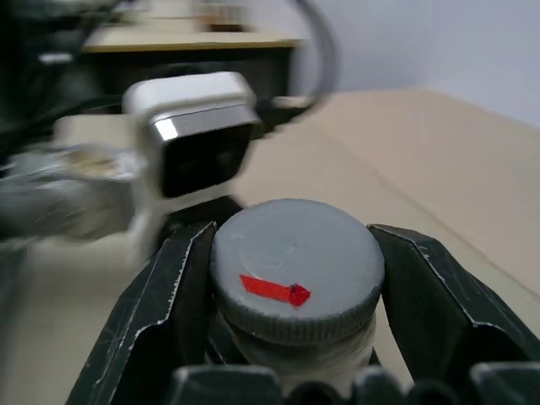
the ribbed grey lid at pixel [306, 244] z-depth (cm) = 9.1
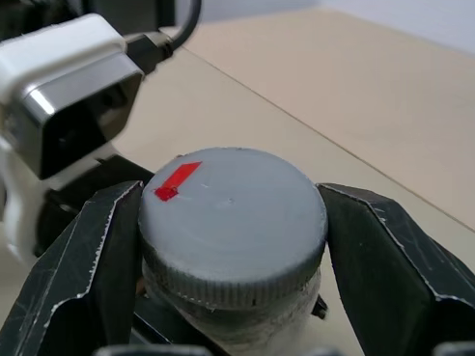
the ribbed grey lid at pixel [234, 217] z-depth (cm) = 9.0
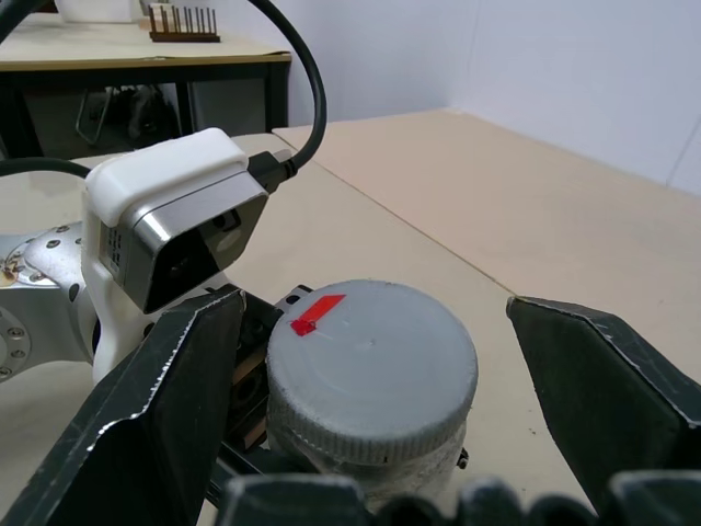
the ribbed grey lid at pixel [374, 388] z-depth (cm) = 8.8
